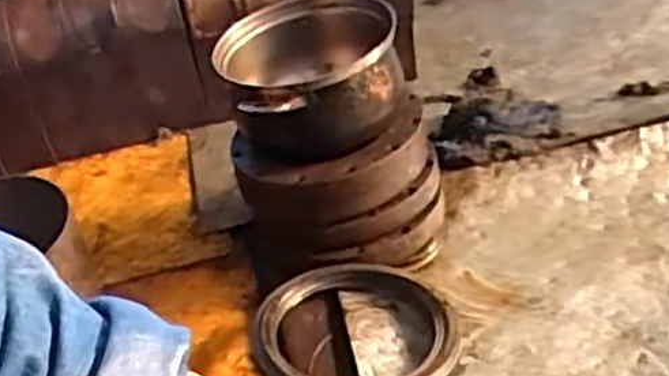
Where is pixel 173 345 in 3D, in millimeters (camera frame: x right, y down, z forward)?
(-61, 60, 331)

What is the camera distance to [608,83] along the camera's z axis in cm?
141.7

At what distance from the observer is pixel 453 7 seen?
5.712 ft

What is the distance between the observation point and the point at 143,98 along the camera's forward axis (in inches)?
54.63

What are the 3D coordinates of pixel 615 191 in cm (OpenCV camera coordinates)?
(35.6, 0.4, 115.9)

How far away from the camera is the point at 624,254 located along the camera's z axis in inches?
42.83

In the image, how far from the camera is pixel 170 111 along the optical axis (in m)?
1.395

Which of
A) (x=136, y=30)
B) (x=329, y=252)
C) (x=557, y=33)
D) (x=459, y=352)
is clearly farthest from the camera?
(x=557, y=33)

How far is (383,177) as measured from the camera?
102.2 centimetres

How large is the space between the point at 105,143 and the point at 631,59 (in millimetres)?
874

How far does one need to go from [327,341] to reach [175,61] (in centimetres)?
58.7

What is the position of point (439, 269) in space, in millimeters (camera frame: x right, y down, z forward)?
(125, 98, 1079)

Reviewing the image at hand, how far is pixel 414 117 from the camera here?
41.80 inches

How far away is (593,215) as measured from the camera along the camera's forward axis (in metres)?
1.139

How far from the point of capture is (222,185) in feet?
4.267

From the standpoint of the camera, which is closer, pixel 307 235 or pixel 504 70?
pixel 307 235

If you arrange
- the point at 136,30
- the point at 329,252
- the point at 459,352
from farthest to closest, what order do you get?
the point at 136,30
the point at 329,252
the point at 459,352

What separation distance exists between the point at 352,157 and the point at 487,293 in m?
0.224

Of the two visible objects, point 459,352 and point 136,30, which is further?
point 136,30

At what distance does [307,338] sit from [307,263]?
11.6 cm

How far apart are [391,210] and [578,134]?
37.0cm

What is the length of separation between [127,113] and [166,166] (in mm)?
114

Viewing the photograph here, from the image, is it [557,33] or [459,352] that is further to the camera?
[557,33]
